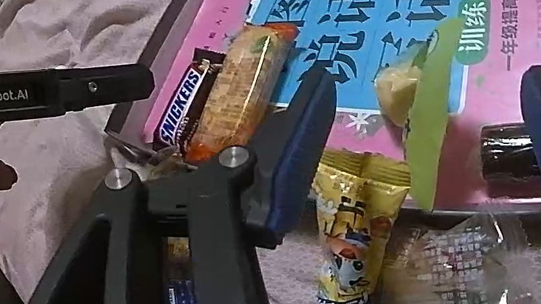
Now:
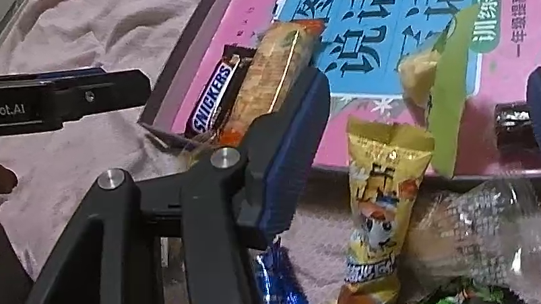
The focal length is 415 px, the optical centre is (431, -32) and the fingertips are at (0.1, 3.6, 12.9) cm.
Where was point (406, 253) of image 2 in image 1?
[381, 291]
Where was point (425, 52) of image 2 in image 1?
[405, 65]
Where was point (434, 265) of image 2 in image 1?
out of view
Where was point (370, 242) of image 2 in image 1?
[341, 280]
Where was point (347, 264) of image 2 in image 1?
[317, 297]
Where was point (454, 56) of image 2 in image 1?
[436, 71]
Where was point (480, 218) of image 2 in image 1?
[462, 262]
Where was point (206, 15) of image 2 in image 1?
[178, 14]
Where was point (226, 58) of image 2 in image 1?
[196, 63]
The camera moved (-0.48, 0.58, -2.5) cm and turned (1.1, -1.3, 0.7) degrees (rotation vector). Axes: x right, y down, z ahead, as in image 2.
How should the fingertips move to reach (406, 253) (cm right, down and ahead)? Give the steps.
Match in image 1: (381, 291)
Lens distortion: too large to triangulate
Estimated depth ≈ 14.3 cm
Right of the camera ≈ -1.0 cm
Down from the camera ≈ 11.9 cm
From the fingertips = (right, down, depth) − fingertips = (-1.0, 11.9, 14.3) − (0.1, 3.6, 12.9) = (-1.1, 8.3, 1.4) cm
Between the fingers? no
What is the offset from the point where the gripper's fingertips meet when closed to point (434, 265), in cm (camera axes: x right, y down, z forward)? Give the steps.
Match in image 1: out of view, so can't triangulate
Estimated depth ≈ 13.7 cm
Right of the camera ≈ 0.1 cm
Down from the camera ≈ 12.1 cm
From the fingertips = (right, down, depth) − fingertips = (0.1, 12.1, 13.7) − (0.1, 3.6, 12.9) = (0.0, 8.5, 0.8) cm
Between the fingers? no
